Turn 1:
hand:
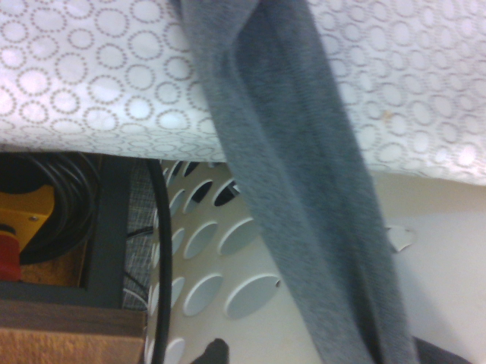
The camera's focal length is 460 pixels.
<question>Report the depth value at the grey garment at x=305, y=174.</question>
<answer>24.3 centimeters</answer>
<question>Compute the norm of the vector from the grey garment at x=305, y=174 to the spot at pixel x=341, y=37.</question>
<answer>9.2 centimeters</answer>
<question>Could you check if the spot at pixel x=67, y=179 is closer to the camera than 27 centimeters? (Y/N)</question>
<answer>N</answer>
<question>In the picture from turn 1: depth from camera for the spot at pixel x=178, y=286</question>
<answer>44.1 centimeters</answer>
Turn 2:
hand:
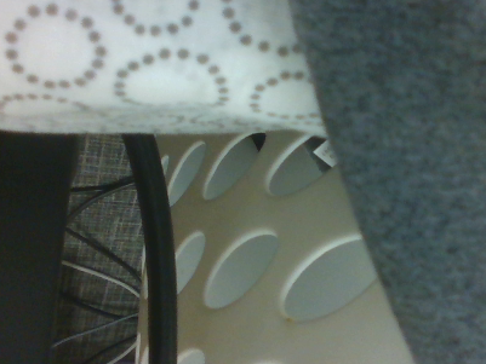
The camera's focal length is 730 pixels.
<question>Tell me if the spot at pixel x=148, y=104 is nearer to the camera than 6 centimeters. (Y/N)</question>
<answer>N</answer>
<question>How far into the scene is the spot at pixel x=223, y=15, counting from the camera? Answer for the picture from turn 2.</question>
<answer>11.1 centimeters</answer>
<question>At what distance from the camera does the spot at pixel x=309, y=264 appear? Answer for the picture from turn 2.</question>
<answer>30.2 centimeters</answer>
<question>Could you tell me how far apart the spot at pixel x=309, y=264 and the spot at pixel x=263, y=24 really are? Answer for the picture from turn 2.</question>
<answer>20.1 centimeters</answer>
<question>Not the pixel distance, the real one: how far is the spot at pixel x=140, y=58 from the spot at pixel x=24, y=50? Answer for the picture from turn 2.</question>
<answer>1.7 centimeters</answer>
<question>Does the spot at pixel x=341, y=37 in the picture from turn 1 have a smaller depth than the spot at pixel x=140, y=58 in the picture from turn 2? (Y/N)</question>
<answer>N</answer>
